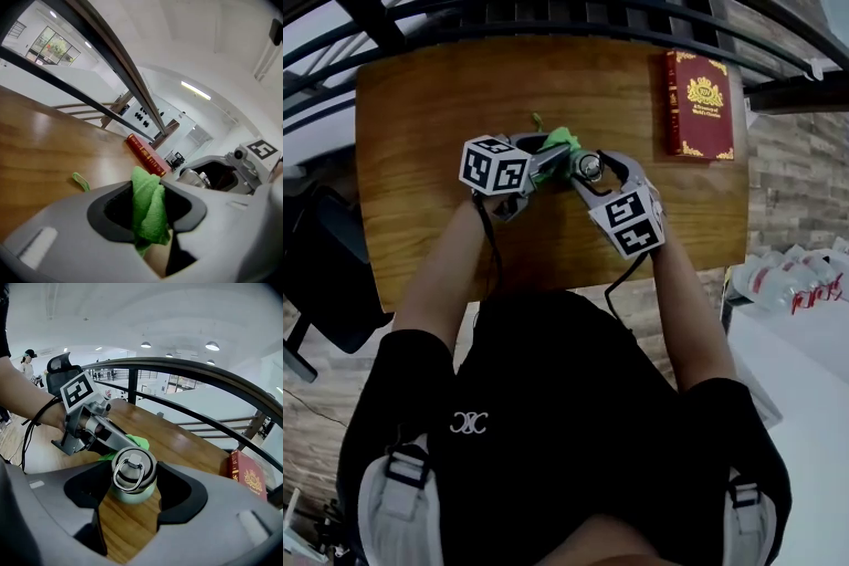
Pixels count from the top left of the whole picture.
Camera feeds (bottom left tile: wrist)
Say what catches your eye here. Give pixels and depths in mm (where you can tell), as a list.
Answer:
- green cloth [142,442]: 165 mm
- small pale green drink container [133,477]: 76 mm
- dark curved railing [218,377]

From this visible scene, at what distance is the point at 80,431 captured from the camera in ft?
0.42

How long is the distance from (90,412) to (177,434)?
12.30 inches

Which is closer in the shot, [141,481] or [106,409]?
[141,481]

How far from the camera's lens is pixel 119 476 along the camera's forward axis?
7.5 cm

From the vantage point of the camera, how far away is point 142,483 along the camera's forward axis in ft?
0.25

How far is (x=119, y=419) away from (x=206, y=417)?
41.3cm

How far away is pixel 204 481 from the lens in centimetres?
4.5

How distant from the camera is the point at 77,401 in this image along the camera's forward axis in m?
0.11

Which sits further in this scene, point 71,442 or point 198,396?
point 198,396

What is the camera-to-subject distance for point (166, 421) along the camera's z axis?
1.279 ft

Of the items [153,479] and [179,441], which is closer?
[153,479]

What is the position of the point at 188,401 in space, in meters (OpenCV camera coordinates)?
(1.004, -0.484, 1.638)

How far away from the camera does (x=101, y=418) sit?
12.9cm

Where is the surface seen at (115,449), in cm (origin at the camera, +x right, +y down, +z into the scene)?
(-4.3, 4.1, 13.1)

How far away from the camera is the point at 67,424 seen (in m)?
0.11

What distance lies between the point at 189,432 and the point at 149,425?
175 mm

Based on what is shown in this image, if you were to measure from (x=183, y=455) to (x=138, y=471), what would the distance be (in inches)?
8.71
